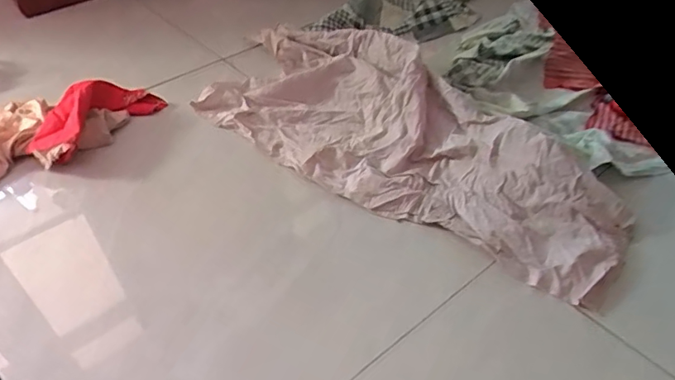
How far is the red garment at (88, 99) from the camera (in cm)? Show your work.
Edges: (27, 152), (143, 89)
Physical size: about 19.3 cm
Size in the image = sqrt((143 - 27)^2 + (152 - 89)^2) = 132 px
Focal length: about 530 px
Depth = focal length * physical size / size in the image = 530 * 19.3 / 132 = 77.5 cm
